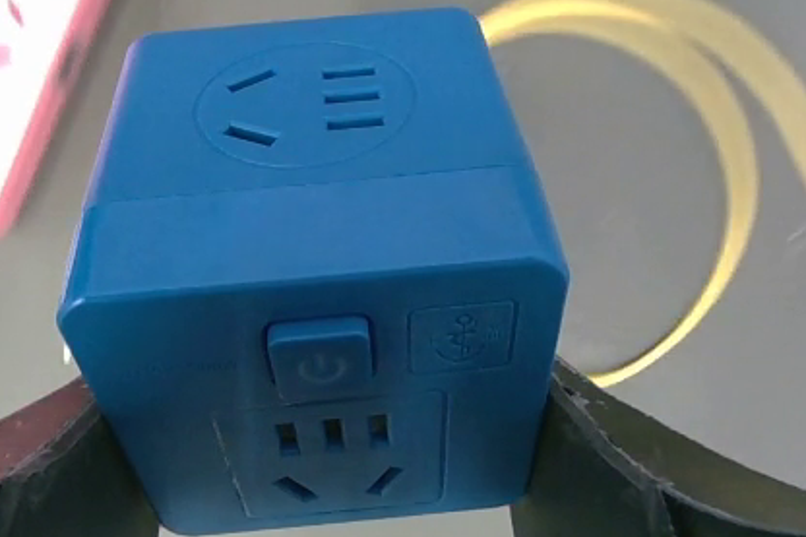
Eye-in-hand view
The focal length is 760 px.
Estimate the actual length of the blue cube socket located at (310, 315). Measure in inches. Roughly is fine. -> 3
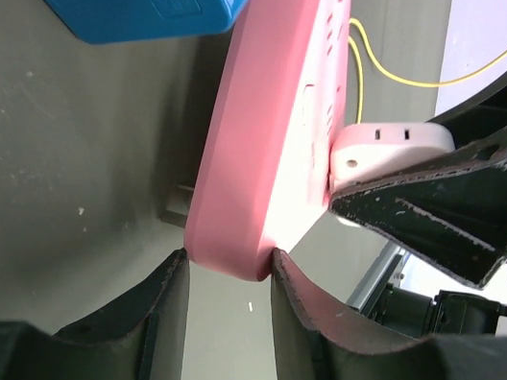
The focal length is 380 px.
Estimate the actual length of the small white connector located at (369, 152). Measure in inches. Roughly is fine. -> 2
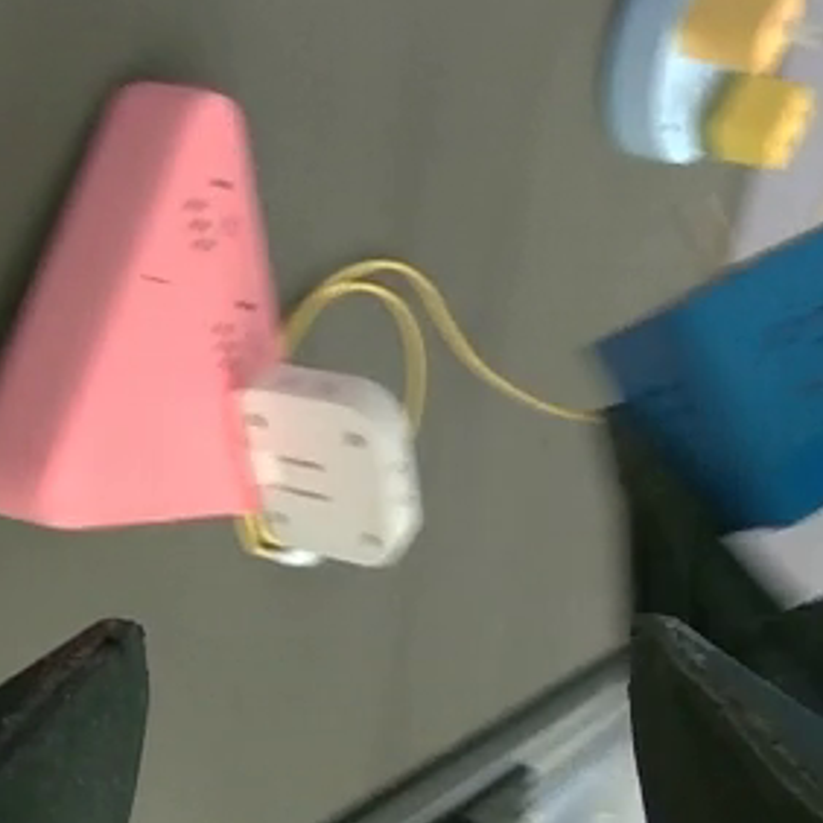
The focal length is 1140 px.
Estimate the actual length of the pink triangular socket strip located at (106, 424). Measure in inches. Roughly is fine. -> 5
